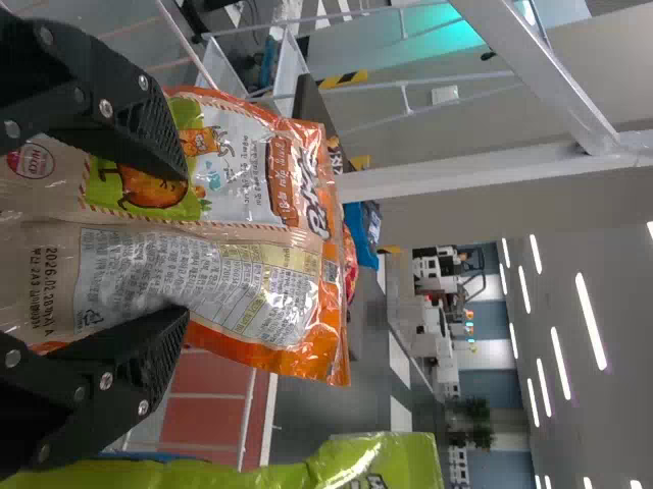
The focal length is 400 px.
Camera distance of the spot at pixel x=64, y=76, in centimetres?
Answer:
9.7 centimetres
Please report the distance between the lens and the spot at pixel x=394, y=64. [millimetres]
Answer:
2101 millimetres
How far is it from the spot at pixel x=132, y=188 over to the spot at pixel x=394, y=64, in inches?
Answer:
86.1 inches
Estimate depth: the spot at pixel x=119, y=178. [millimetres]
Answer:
155 millimetres
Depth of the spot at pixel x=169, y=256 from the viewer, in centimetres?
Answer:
15.1 centimetres
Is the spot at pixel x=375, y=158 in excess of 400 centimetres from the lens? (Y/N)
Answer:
N
